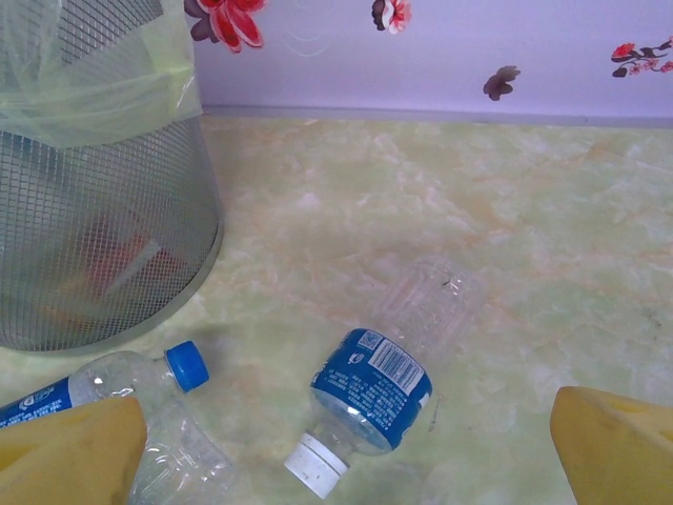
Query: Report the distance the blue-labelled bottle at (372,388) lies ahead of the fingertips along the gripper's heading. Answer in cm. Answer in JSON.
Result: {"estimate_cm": 10}
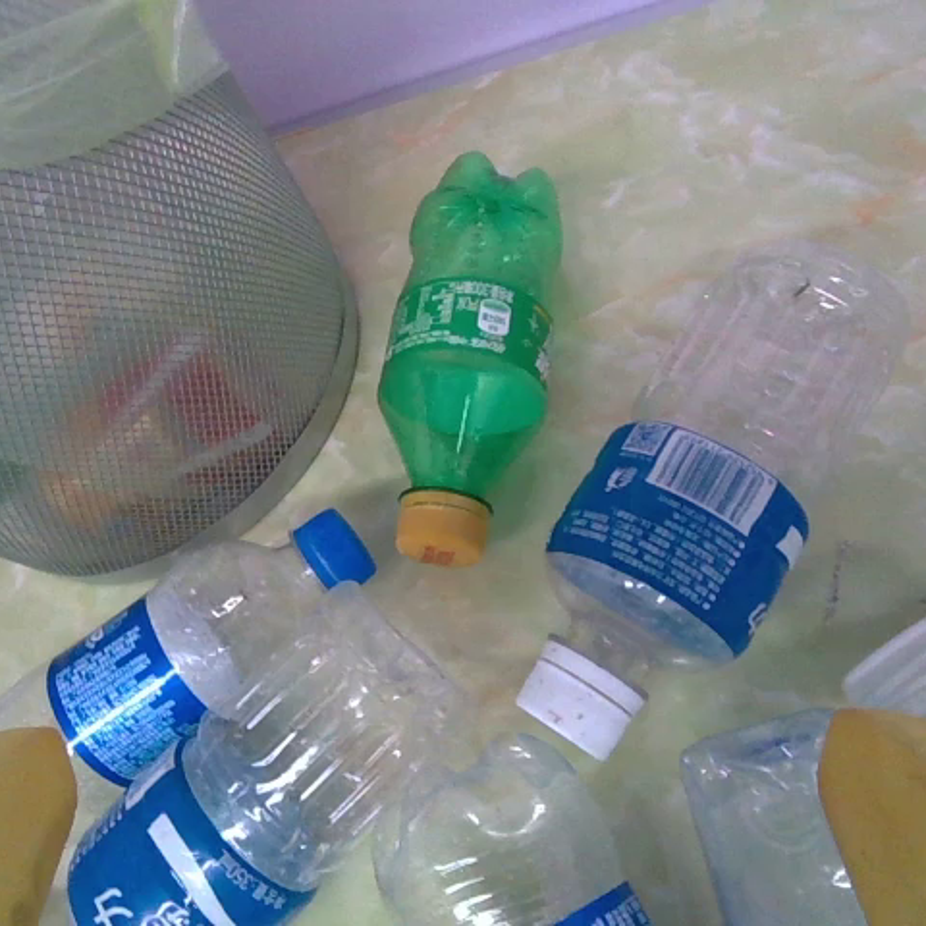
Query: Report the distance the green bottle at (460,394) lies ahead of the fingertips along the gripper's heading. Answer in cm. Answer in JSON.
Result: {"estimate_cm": 17}
